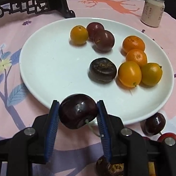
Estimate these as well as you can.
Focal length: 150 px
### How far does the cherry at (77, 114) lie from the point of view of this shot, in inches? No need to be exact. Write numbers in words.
four inches

